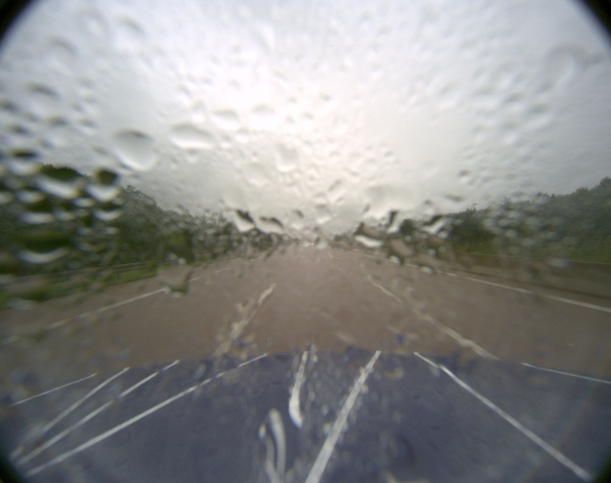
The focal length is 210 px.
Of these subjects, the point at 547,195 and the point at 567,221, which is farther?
the point at 547,195

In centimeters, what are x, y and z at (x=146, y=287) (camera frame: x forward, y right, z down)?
(894, -665, 181)

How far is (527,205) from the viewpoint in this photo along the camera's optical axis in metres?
55.5

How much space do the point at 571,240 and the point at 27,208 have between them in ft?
126

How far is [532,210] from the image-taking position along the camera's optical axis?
172 ft

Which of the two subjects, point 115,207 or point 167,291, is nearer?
point 167,291

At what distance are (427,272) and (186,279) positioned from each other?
11842 mm

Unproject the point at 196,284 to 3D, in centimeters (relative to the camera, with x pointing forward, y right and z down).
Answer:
(909, -468, 172)

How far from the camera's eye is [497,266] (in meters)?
7.96

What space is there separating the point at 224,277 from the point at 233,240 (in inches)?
2216

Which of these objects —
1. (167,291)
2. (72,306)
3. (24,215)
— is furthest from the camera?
(24,215)

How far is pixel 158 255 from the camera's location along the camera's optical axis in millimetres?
34994

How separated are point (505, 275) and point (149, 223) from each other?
133 feet

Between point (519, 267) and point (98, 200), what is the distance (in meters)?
38.1

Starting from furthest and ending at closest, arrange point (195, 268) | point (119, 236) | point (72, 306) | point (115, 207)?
point (119, 236), point (115, 207), point (195, 268), point (72, 306)

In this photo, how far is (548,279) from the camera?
6293mm

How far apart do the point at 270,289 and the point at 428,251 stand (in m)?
10.3

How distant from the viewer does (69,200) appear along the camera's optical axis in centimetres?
2499

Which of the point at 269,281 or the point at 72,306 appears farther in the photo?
the point at 269,281

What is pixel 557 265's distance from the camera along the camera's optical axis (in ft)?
20.5

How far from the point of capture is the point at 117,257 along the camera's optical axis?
24765mm

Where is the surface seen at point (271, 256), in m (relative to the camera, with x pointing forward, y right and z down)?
(24.33, -3.97, 1.48)

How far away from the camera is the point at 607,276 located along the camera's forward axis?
198 inches
